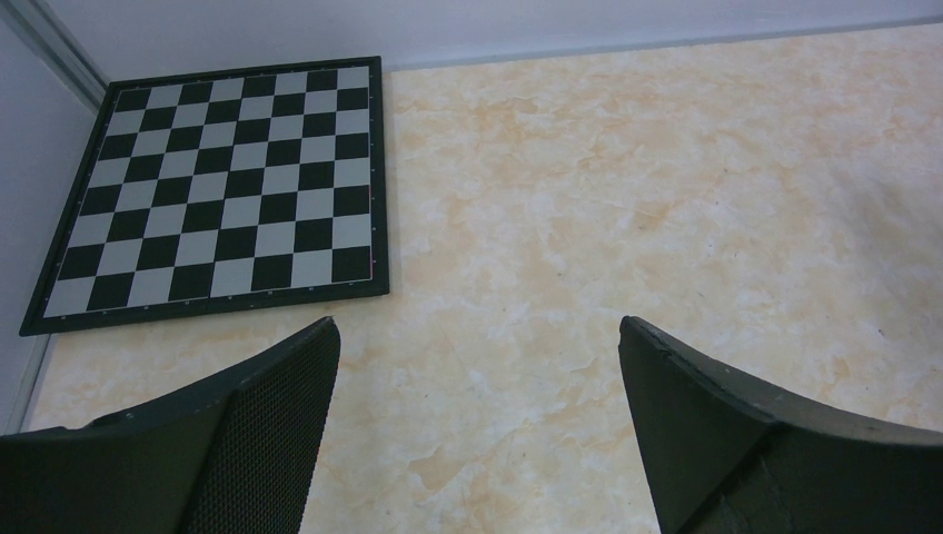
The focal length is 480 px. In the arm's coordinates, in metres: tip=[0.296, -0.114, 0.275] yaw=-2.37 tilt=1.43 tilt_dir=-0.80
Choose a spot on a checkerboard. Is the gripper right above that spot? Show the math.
Checkerboard: pixel (224, 217)
Where the gripper would land: (478, 470)
Offset right in the image ≈ -0.246 m
Offset up in the image ≈ 0.221 m
Image right, in the arm's axes = (cos(yaw), sin(yaw)) = (cos(-2.37), sin(-2.37)) = (-0.717, -0.697)
Image up, in the arm's axes = (-sin(yaw), cos(yaw)) = (0.697, -0.717)
Move = offset right * image right + offset up * image up = -0.246 * (-0.717, -0.697) + 0.221 * (0.697, -0.717) = (0.330, 0.013) m
Target = tip + move = (0.296, -0.114) + (0.330, 0.013) = (0.626, -0.101) m
Length of the move = sqrt(0.330^2 + 0.013^2) = 0.330 m
Lined up (within 0.02 m)? 0.330 >= 0.02, so no
